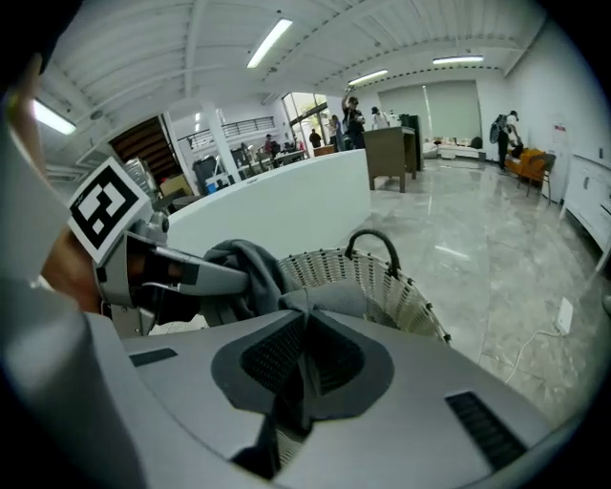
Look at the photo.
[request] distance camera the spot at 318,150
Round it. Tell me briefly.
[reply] 3.98 metres from the camera.
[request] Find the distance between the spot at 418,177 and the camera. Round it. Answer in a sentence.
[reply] I'd estimate 1.89 metres.
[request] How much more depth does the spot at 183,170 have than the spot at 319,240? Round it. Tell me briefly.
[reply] About 1.71 metres.
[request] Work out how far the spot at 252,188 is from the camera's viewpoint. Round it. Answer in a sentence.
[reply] The depth is 0.53 metres.
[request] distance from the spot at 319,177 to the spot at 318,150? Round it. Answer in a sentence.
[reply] It's about 4.04 metres.
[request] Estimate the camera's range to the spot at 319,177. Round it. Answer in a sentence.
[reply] It's about 0.74 metres away.
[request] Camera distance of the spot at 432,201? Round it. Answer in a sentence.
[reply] It's 1.14 metres away.
